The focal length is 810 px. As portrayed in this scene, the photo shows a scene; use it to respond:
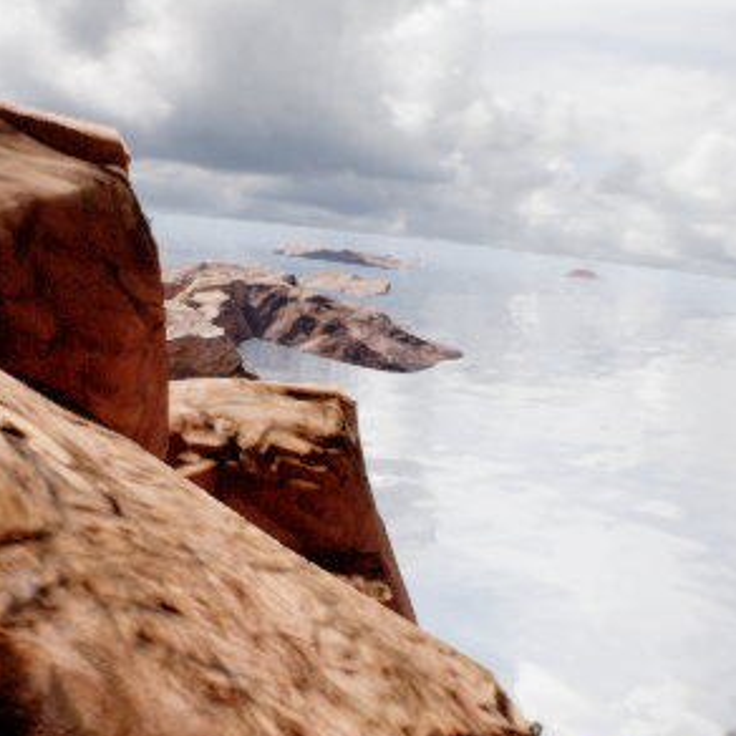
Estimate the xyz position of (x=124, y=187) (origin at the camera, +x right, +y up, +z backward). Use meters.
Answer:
(-4.24, 3.08, -13.51)

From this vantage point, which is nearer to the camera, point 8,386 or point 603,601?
point 8,386

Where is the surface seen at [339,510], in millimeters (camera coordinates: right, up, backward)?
(-1175, -5067, -28441)

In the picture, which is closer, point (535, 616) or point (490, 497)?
point (535, 616)

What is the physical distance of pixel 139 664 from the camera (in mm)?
4881

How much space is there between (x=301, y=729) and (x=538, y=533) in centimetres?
6977

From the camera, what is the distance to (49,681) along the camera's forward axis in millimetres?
4074

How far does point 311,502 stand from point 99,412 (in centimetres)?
1695

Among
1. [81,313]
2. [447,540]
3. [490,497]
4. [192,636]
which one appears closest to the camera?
[192,636]

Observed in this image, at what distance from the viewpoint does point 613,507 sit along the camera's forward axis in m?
82.3

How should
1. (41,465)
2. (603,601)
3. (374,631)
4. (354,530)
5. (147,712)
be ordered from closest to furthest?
(147,712) < (41,465) < (374,631) < (354,530) < (603,601)

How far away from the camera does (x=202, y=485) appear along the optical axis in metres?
24.9

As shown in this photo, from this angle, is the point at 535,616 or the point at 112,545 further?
the point at 535,616

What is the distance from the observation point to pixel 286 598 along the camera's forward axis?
8061 millimetres

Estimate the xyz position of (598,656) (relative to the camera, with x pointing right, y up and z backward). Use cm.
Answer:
(1456, -1880, -5422)

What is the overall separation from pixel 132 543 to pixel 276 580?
2.15m

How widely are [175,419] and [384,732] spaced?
66.9 ft

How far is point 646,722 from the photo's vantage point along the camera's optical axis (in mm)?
47963

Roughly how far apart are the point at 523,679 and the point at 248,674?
48193mm

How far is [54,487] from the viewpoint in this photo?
6270mm

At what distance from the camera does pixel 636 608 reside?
6177 centimetres

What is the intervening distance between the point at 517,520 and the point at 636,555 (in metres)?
10.1

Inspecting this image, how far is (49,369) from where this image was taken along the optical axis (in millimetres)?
10244
